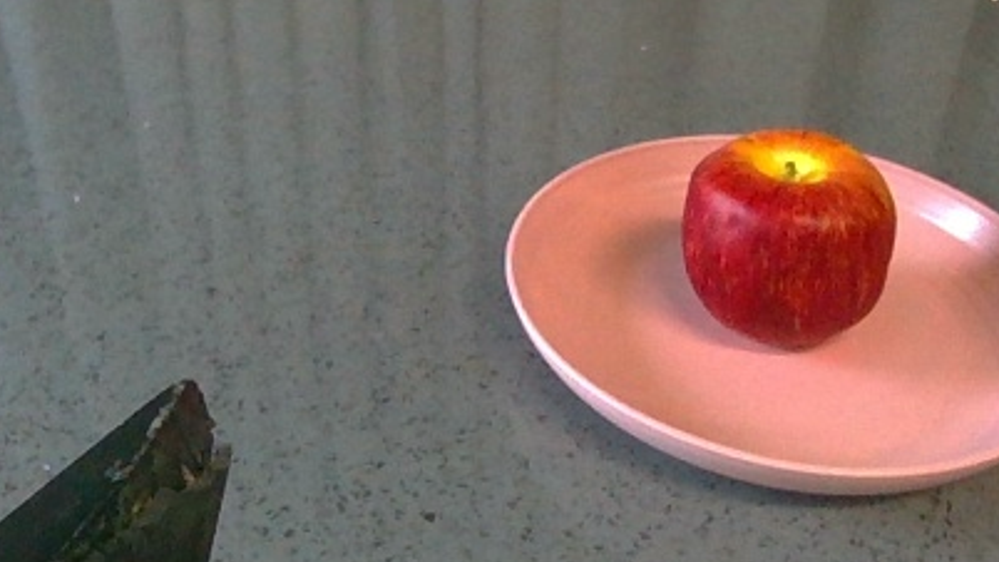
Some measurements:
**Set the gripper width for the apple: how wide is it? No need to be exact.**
Around 7 cm.

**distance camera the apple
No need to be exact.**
Around 31 cm.

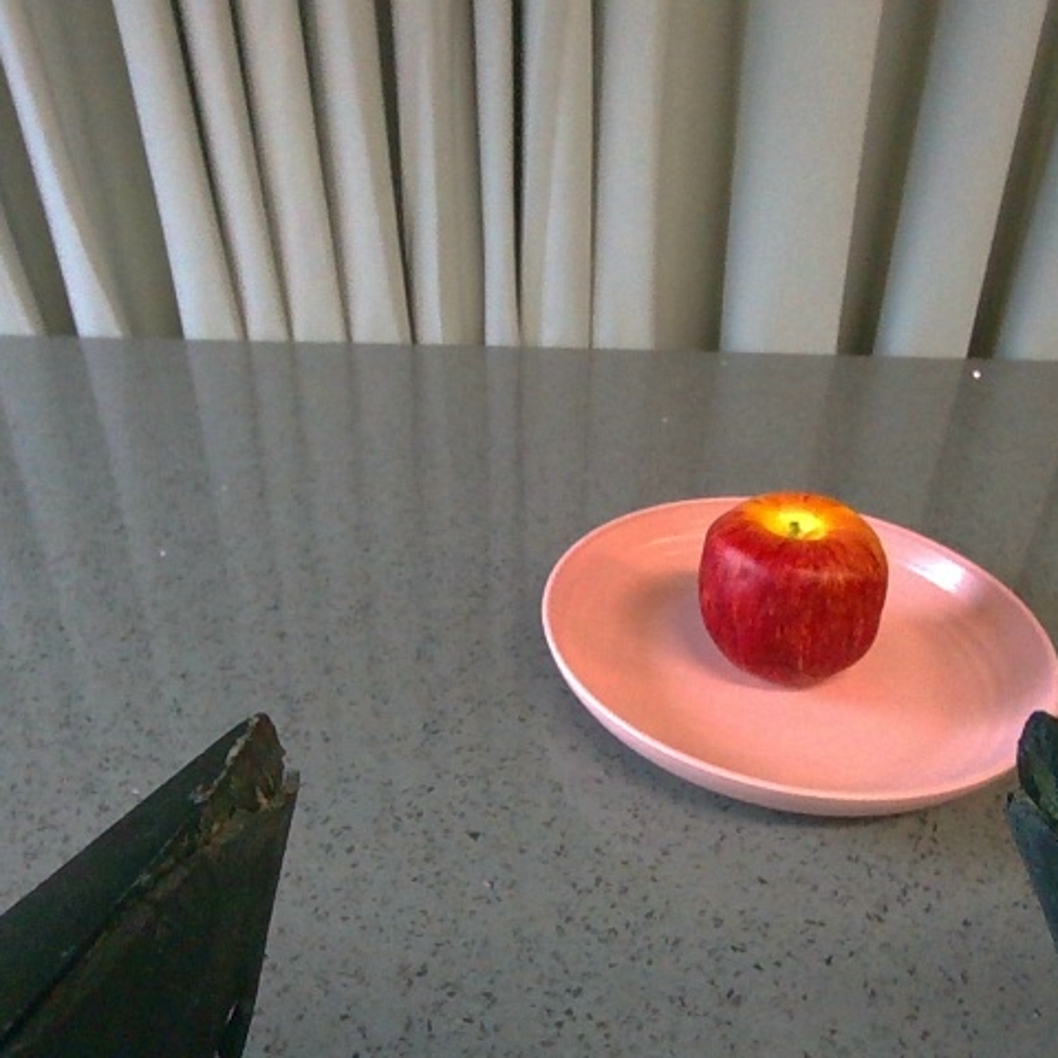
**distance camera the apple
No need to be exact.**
Around 31 cm.

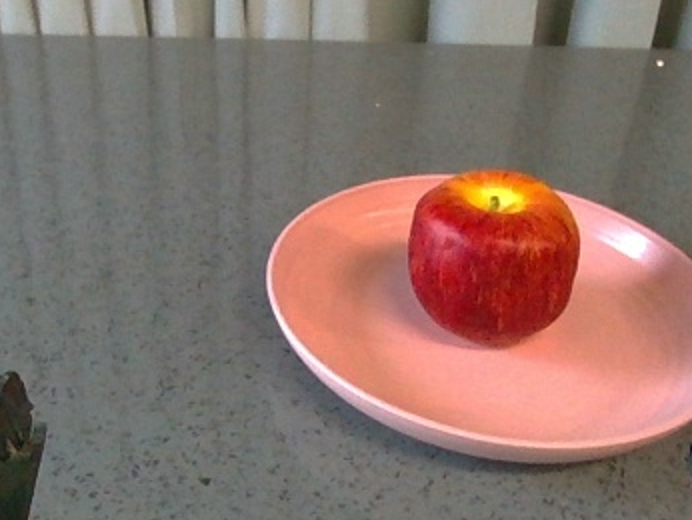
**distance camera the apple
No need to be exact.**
Around 31 cm.

